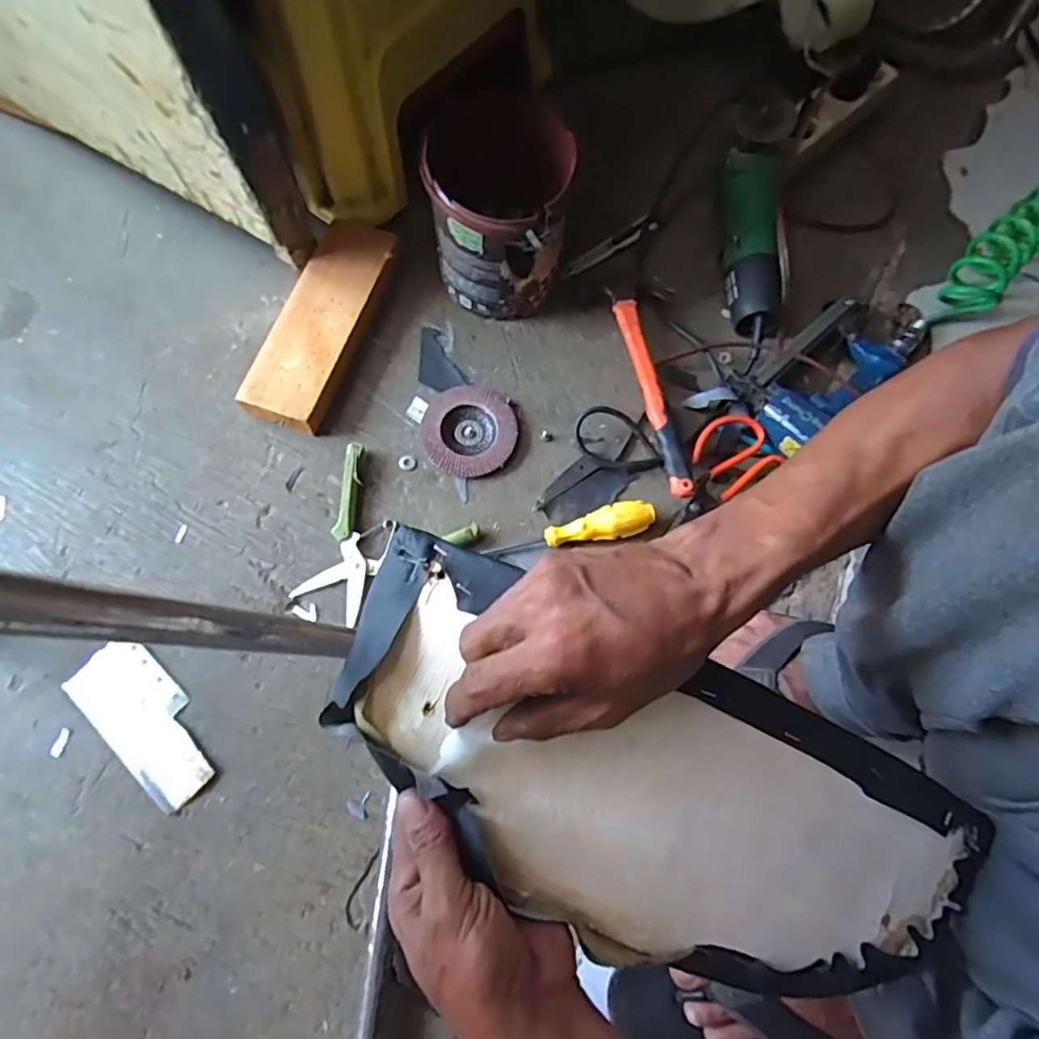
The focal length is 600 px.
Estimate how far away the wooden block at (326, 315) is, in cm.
63.2
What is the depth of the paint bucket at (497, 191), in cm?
60.9
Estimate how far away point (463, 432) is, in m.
0.611
